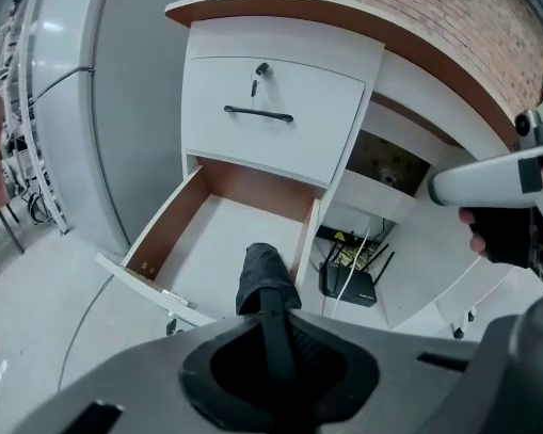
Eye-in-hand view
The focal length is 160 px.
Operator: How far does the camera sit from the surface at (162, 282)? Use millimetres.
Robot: 296 mm
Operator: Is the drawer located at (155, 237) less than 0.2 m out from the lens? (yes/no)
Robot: No
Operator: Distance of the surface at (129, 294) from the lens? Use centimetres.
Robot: 42.9 cm
